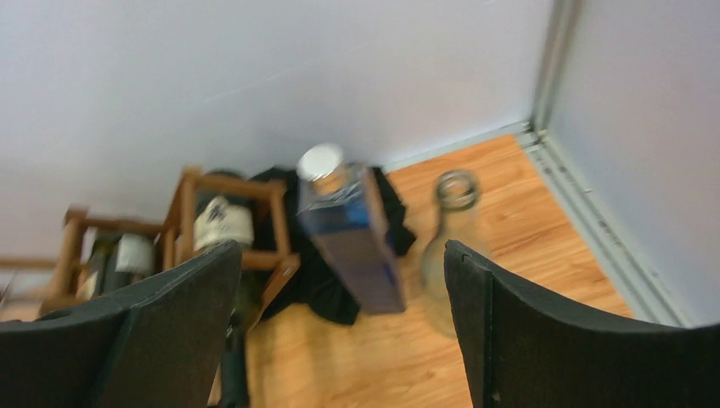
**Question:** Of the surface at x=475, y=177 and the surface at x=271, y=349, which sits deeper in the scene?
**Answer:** The surface at x=475, y=177.

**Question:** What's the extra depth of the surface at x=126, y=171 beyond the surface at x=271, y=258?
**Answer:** About 0.161m.

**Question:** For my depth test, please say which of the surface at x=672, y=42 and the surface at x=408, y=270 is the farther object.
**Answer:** The surface at x=408, y=270.

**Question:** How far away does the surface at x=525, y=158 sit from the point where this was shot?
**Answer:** About 0.607m.

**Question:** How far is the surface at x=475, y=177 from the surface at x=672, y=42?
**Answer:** About 0.297m.

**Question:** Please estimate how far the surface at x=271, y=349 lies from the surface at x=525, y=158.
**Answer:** About 0.504m.

